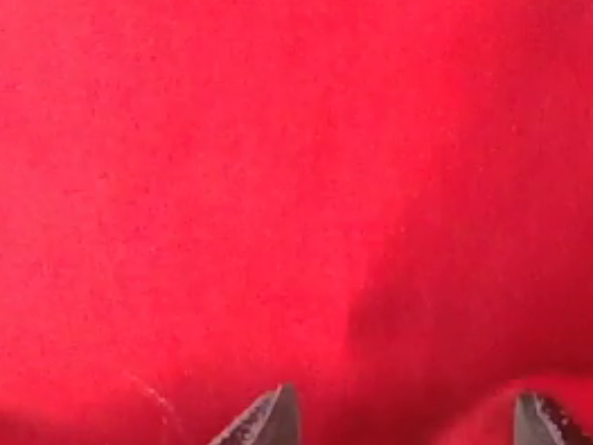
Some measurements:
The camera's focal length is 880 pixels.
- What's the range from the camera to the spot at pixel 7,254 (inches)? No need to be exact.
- Roughly 7 in from the viewpoint.
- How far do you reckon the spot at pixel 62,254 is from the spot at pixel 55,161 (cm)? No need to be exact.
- Roughly 2 cm.
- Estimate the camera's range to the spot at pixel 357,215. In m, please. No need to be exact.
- About 0.16 m.
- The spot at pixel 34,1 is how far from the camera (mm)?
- That's 168 mm.
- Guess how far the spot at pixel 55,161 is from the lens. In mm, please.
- 176 mm.
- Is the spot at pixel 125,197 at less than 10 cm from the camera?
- no
